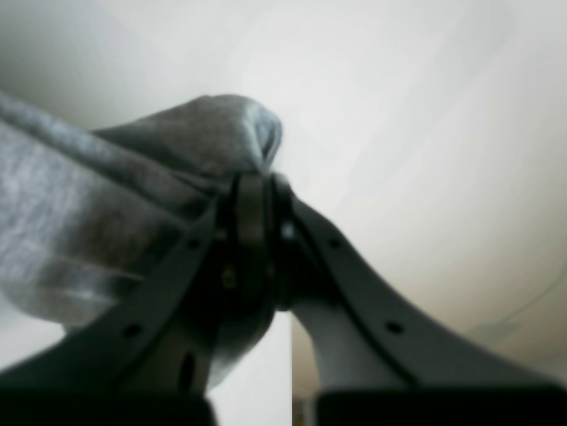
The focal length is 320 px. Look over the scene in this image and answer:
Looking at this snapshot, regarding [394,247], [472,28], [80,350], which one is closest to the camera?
[80,350]

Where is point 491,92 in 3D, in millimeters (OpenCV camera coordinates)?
(270, -158, 437)

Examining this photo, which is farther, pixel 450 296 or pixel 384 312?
pixel 450 296

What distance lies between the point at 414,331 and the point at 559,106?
0.550m

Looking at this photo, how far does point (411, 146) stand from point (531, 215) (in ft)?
0.834

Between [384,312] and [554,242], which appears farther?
[554,242]

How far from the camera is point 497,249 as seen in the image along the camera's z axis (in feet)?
1.898

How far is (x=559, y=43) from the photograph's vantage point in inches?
16.18

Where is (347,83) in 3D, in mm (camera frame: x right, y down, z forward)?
(80, -164, 415)

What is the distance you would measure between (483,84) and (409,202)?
18.1 cm

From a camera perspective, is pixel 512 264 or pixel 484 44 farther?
pixel 512 264

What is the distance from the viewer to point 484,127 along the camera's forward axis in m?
0.462

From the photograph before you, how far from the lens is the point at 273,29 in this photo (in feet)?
1.235

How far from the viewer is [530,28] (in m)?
0.400

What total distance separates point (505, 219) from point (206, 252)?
1.967ft

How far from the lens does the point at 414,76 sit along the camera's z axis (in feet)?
1.369

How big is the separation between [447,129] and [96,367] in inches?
19.77

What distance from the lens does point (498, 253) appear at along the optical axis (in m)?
0.584

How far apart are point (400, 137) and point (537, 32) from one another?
19.1 centimetres

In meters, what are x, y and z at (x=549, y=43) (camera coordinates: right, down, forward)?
(0.324, -0.207, 0.410)

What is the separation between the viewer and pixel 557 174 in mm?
509

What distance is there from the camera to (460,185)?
505mm

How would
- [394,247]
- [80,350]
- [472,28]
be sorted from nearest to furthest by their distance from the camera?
[80,350], [472,28], [394,247]
